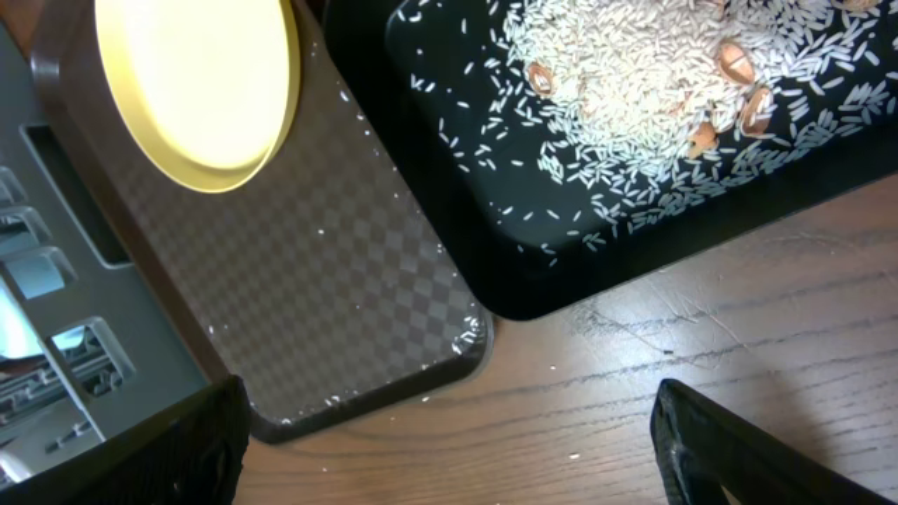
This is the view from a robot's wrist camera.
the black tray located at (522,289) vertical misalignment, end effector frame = 51 mm down
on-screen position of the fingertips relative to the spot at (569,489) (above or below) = above
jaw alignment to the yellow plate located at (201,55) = 170 mm left and 64 mm up
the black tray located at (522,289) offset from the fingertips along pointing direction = 145 mm
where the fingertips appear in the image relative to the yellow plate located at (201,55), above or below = below
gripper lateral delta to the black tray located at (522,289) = 41 mm right
